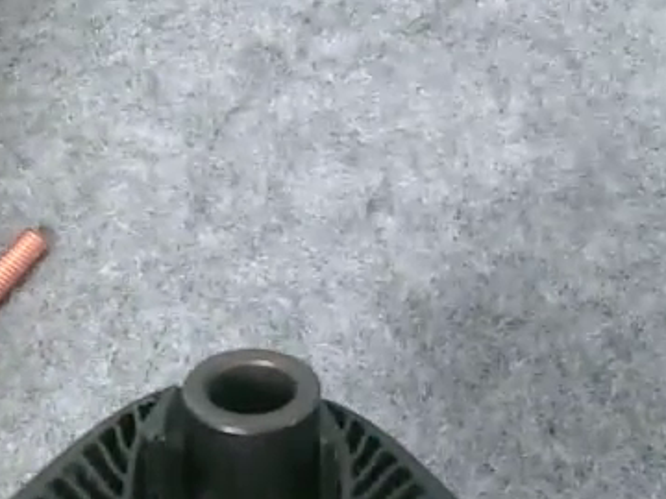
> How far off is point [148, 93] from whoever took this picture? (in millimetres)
About 277 mm.
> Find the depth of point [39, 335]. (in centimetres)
24.5 cm from the camera.
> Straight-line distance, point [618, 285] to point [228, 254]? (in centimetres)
It's about 11.4 cm.
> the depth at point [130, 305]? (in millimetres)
247 mm from the camera.
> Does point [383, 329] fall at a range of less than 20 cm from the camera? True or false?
False
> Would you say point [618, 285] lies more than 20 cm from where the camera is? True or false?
True
